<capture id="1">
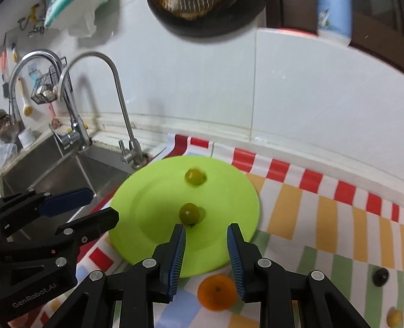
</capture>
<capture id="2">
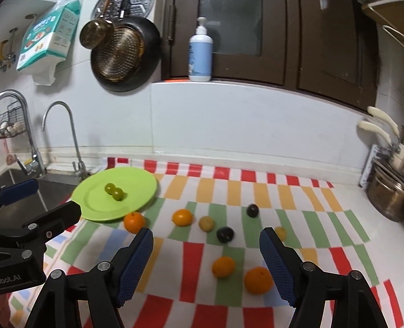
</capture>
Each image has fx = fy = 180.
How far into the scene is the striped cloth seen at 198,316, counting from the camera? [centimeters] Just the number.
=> 16.7
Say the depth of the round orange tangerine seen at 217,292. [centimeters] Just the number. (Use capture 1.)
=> 13.5
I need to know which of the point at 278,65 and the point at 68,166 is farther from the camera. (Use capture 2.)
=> point at 68,166
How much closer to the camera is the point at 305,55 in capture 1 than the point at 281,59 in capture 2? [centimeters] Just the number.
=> 22.9
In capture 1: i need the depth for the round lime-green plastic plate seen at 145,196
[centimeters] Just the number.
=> 27.9
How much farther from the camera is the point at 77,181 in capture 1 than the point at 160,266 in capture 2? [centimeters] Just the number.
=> 14.0
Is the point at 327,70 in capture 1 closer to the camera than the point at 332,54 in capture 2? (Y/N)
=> Y
